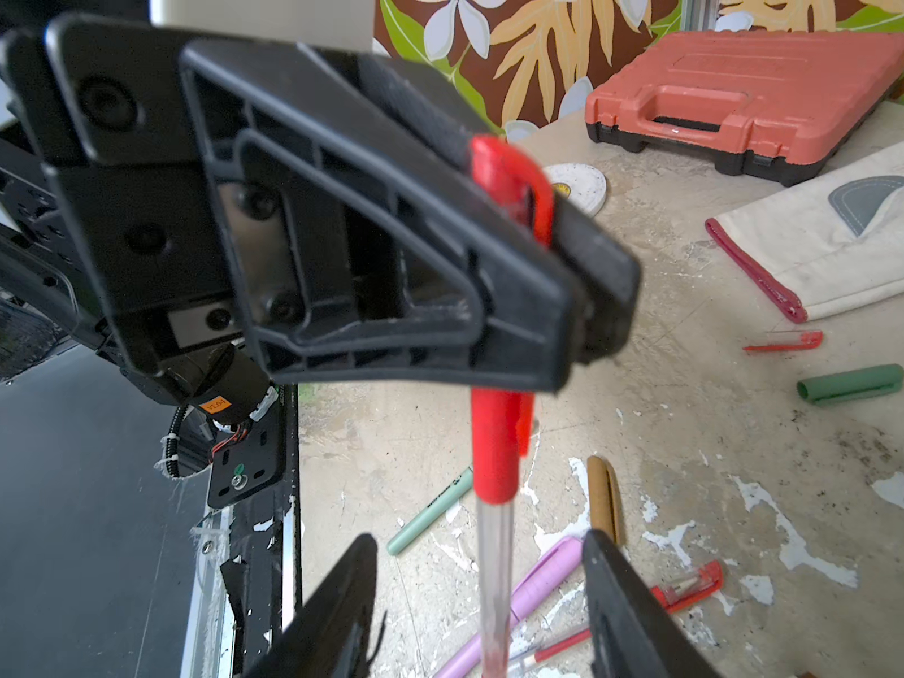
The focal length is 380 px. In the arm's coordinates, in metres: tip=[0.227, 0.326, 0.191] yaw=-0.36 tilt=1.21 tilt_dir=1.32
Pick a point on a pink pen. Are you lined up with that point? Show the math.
Pink pen: pixel (533, 580)
Going straight down, the gripper lands at: (556, 641)
Offset right in the picture ~ -0.009 m
Offset up in the picture ~ 0.027 m
Picture right, in the arm's axes = (cos(yaw), sin(yaw)) = (cos(-0.36), sin(-0.36)) = (0.936, -0.352)
Picture up, in the arm's axes = (-sin(yaw), cos(yaw)) = (0.352, 0.936)
Move = offset right * picture right + offset up * picture up = -0.009 * (0.936, -0.352) + 0.027 * (0.352, 0.936) = (0.001, 0.028) m
Target = tip + move = (0.227, 0.326) + (0.001, 0.028) = (0.228, 0.354) m
Distance to move = sqrt(0.001**2 + 0.028**2) = 0.028 m
Lined up (within 0.02 m)? 0.028 >= 0.02, so no
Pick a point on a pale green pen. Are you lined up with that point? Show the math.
Pale green pen: pixel (431, 514)
Going straight down, the gripper lands at: (556, 641)
Offset right in the picture ~ -0.081 m
Offset up in the picture ~ 0.071 m
Picture right, in the arm's axes = (cos(yaw), sin(yaw)) = (cos(-0.36), sin(-0.36)) = (0.936, -0.352)
Picture up, in the arm's axes = (-sin(yaw), cos(yaw)) = (0.352, 0.936)
Move = offset right * picture right + offset up * picture up = -0.081 * (0.936, -0.352) + 0.071 * (0.352, 0.936) = (-0.051, 0.095) m
Target = tip + move = (0.227, 0.326) + (-0.051, 0.095) = (0.176, 0.421) m
Distance to move = sqrt((-0.051)**2 + 0.095**2) = 0.108 m
Lined up (within 0.02 m)? 0.108 >= 0.02, so no
